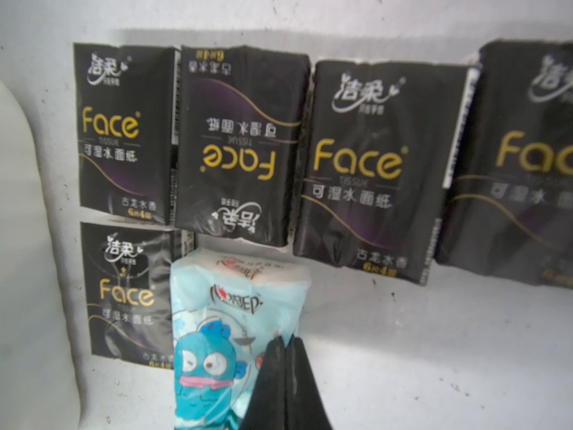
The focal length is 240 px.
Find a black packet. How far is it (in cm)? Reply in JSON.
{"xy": [388, 115], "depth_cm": 7.2}
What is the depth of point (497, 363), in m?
0.10
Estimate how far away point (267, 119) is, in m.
0.08
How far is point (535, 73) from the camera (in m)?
0.06
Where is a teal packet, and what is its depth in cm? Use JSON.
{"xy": [238, 297], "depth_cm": 9.0}
